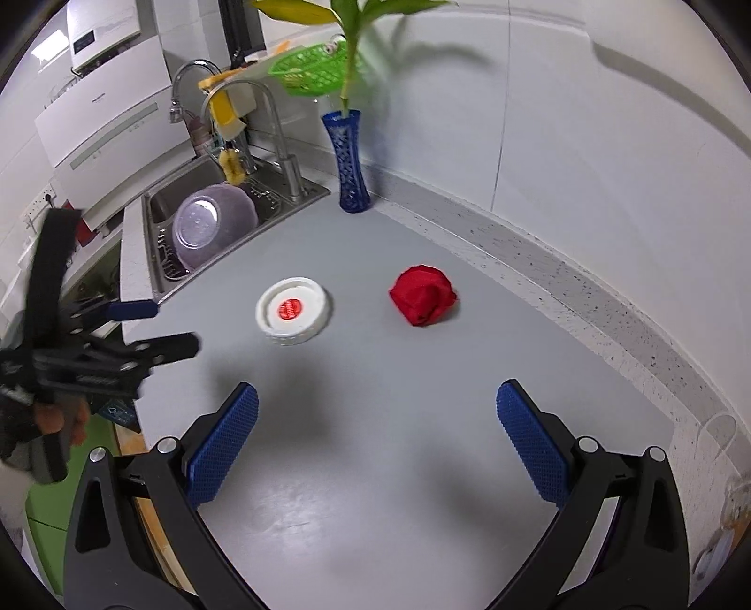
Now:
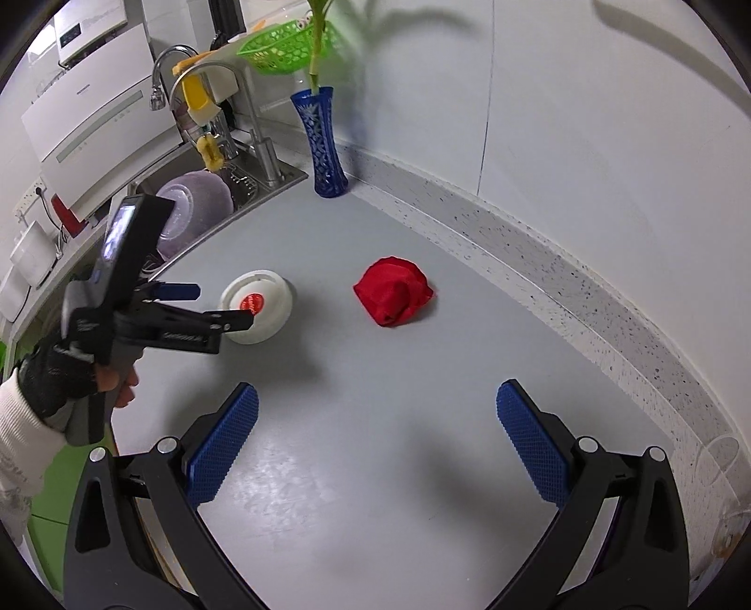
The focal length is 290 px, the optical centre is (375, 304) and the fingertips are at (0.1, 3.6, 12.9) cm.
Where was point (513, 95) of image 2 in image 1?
[524, 124]
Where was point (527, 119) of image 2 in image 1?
[536, 145]
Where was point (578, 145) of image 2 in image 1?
[579, 167]
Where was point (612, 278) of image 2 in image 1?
[610, 279]
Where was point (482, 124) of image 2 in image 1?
[496, 149]
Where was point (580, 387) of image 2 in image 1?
[586, 376]
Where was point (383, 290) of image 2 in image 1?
[417, 293]
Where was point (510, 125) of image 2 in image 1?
[521, 150]
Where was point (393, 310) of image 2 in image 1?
[425, 311]
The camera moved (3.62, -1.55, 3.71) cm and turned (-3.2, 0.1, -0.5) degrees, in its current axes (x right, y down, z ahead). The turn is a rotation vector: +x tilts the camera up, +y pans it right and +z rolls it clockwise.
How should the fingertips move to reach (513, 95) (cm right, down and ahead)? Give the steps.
Match in image 1: (524, 124)
Lens distortion: too large to triangulate
Estimated depth ≈ 18.9 cm
Right of the camera ≈ 12.6 cm
Down from the camera ≈ -19.0 cm
Offset = (right, down, depth) − fingertips = (12.6, -19.0, 18.9) − (0.1, 3.6, 12.9) = (12.5, -22.6, 6.0) cm
If I closed now, would that point be between the fingertips? no
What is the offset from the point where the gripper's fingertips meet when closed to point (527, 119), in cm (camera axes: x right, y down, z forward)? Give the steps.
Match in image 1: (536, 145)
Lens distortion: too large to triangulate
Estimated depth ≈ 19.8 cm
Right of the camera ≈ 14.0 cm
Down from the camera ≈ -16.9 cm
Offset = (right, down, depth) − fingertips = (14.0, -16.9, 19.8) − (0.1, 3.6, 12.9) = (13.9, -20.5, 6.9) cm
If I closed now, would that point be between the fingertips? no
